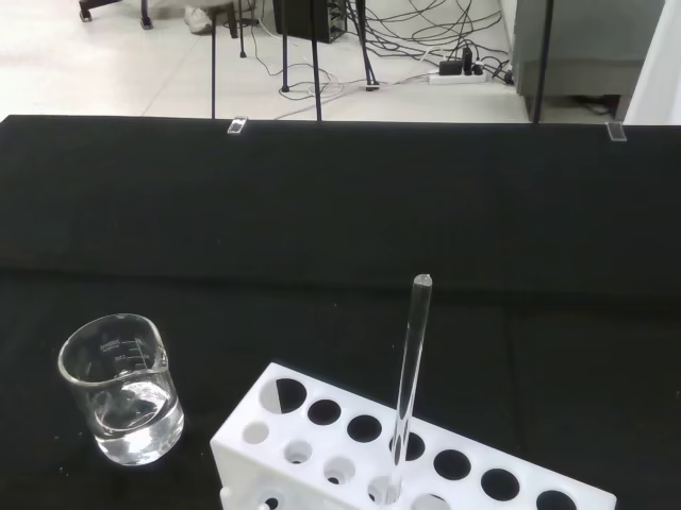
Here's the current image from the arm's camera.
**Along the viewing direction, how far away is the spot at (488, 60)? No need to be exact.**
Around 285 cm.

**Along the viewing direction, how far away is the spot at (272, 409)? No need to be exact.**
Around 43 cm.

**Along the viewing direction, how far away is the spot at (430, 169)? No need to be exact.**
Around 80 cm.

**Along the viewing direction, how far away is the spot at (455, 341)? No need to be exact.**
Around 58 cm.

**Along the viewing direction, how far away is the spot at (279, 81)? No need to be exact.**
Around 278 cm.

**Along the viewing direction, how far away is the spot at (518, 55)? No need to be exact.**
Around 239 cm.

